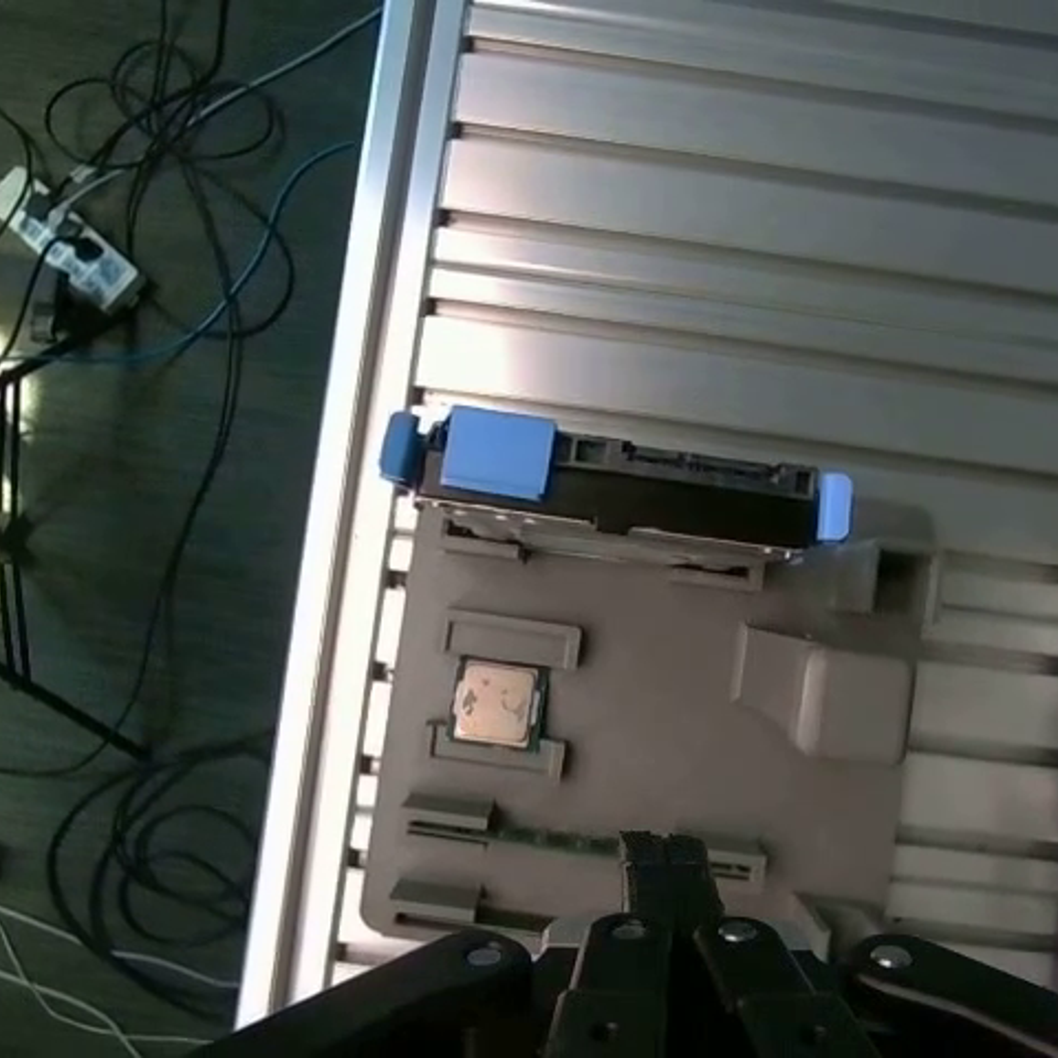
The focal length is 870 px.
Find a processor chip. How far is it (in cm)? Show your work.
Location: (494, 702)
Edges: (455, 698), (542, 710)
Size in pixels = sqrt((542 - 455)**2 + (710 - 698)**2) = 88 px
Physical size ~ 3.6 cm
Depth = focal length * physical size / size in pixels = 870 * 3.6 / 88 = 35.6 cm
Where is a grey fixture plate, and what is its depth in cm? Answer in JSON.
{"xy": [644, 662], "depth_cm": 36.7}
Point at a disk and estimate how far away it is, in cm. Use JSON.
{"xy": [627, 490], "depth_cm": 22.2}
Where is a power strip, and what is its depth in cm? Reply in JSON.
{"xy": [60, 236], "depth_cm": 117.0}
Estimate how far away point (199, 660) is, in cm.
119.5
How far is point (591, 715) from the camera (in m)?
0.366
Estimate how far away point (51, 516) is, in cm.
119.9
